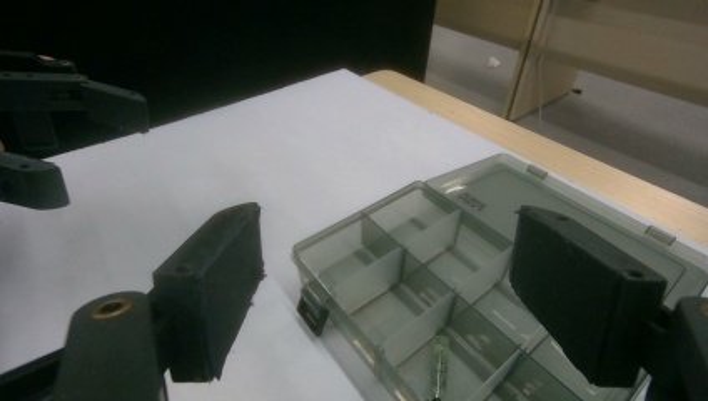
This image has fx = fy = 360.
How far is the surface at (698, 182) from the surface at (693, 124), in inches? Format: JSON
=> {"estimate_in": 21}
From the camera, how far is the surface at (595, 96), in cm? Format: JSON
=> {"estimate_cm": 200}
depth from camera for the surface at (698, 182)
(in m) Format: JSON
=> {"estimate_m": 1.43}
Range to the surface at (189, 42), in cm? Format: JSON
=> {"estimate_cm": 47}
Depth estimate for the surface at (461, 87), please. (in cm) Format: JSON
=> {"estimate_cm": 224}
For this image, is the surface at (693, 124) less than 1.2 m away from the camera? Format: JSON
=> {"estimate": false}
